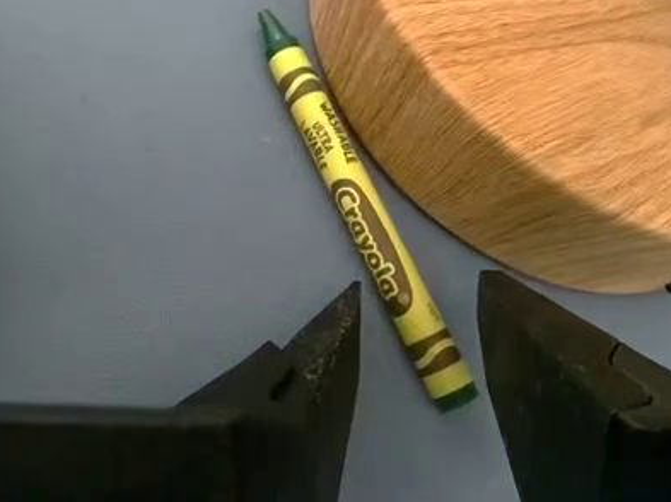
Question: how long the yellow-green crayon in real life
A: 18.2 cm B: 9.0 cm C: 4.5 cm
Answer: B

